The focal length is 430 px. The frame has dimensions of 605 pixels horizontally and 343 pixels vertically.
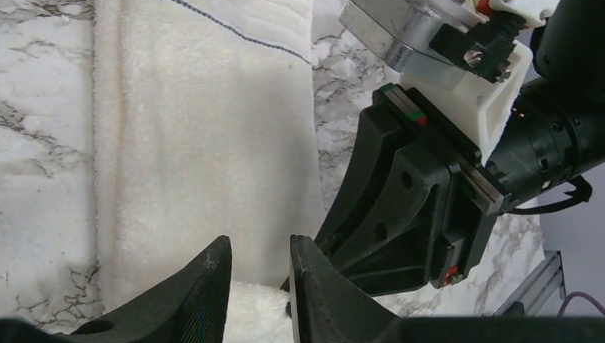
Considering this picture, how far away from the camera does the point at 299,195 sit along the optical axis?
0.301m

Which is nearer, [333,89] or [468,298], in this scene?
[333,89]

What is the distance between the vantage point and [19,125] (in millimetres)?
189

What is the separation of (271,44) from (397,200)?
161 mm

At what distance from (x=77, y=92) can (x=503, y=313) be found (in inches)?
23.46

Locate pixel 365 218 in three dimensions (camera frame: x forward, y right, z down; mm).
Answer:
(213, 30, 23)

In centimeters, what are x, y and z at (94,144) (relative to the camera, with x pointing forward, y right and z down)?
(21.4, -10.5, -1.4)

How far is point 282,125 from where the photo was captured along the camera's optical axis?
30.2cm

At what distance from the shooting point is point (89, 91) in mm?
215

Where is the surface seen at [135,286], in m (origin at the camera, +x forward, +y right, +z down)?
(0.215, -0.086, 0.059)

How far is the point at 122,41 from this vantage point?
22.4cm

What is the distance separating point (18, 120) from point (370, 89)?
11.34 inches

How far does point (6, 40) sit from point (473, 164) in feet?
0.692

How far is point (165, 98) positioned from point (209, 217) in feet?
0.232

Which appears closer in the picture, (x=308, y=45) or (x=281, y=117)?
(x=281, y=117)

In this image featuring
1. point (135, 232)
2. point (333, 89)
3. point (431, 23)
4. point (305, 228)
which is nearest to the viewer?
point (431, 23)

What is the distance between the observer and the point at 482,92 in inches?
6.70

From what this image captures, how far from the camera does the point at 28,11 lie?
0.197 meters

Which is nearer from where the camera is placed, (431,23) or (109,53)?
(431,23)

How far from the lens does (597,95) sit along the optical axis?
0.658 feet

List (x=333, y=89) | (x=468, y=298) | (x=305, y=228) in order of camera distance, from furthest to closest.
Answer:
(x=468, y=298)
(x=333, y=89)
(x=305, y=228)

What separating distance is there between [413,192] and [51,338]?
0.162m

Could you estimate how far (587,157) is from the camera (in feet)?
0.721
